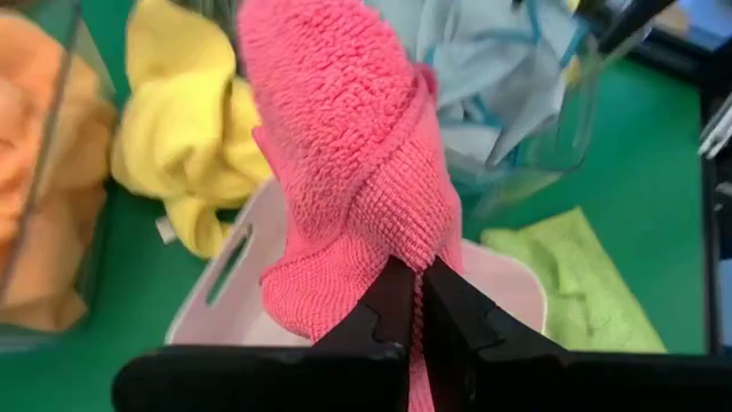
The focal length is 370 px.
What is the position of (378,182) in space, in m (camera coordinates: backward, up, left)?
(-0.099, 0.007, -0.002)

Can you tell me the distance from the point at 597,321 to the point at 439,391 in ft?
0.933

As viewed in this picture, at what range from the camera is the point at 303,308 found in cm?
11.5

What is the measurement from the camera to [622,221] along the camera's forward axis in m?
0.369

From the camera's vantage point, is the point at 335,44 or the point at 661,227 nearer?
the point at 335,44

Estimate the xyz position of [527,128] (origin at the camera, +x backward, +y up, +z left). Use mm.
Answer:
(-265, 58, -114)

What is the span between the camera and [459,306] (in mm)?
73

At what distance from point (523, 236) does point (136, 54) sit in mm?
371

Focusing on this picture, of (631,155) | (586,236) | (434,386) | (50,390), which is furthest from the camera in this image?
(631,155)

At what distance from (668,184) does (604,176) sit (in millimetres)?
79

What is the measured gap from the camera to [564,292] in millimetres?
296

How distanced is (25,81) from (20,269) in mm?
117

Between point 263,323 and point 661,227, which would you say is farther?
point 661,227

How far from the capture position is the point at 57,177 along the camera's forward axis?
219 mm

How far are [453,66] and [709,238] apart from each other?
34.3 cm

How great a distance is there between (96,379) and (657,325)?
44.6cm

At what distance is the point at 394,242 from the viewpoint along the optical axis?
0.099 meters

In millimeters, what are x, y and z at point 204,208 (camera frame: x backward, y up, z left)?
(-274, 1, 122)

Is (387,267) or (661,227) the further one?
(661,227)

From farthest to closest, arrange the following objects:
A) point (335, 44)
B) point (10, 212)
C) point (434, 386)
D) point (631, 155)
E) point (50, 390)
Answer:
point (631, 155)
point (50, 390)
point (10, 212)
point (335, 44)
point (434, 386)

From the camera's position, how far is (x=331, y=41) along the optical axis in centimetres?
10.4

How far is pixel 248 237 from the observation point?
0.250 metres

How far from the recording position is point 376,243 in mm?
102
